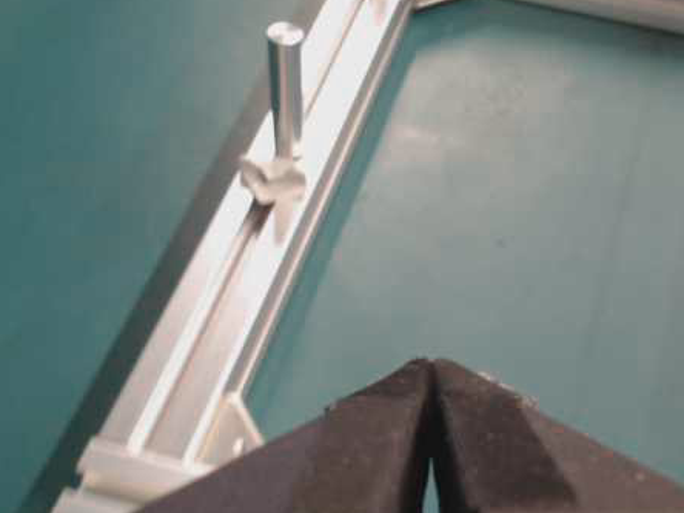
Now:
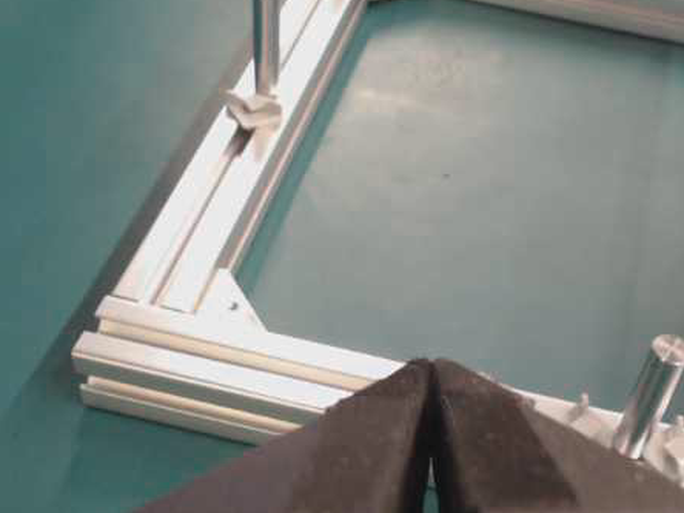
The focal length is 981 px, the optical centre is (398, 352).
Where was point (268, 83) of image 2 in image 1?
[290, 142]
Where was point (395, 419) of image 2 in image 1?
on the gripper
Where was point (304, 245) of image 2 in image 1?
[332, 342]
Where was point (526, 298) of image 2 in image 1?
[598, 411]
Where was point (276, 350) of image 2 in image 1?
out of view
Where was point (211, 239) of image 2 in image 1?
[219, 353]
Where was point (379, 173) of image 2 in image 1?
[423, 240]
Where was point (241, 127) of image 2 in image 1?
[257, 201]
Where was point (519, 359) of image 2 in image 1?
hidden
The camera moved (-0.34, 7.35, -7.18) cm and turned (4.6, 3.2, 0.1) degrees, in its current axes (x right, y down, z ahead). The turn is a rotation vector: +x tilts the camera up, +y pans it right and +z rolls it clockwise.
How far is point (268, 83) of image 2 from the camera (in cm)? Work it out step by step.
Match in image 1: (290, 142)
Lens distortion: small
With the camera's turn undone = (290, 142) rotated by (-4.6, -3.2, -0.1) degrees = (236, 222)
Parallax in y = 222 − 83 = 139 px
Pixels from centre = 222 − 352 = -130 px
Depth = (focal length × move down − pixels from centre × move ahead) / parallax = (981 × 7.35 − (-130) × (-7.18)) / 139 = (7210.35 − 933.4) / 139 = 6276.95 / 139 = 45.2 cm
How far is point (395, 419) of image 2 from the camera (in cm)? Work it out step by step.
Match in image 1: it moves with the camera, so can't triangulate
Estimated depth ≈ 11.5 cm
